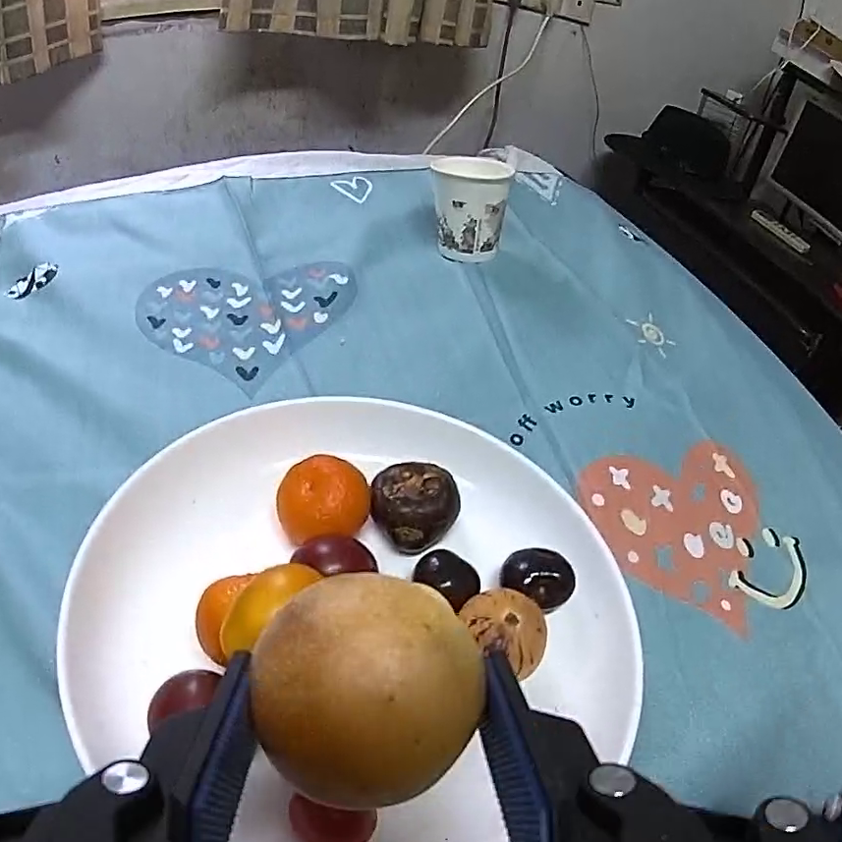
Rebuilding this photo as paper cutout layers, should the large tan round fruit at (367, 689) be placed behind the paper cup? No.
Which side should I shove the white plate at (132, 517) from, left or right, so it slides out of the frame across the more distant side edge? Left.
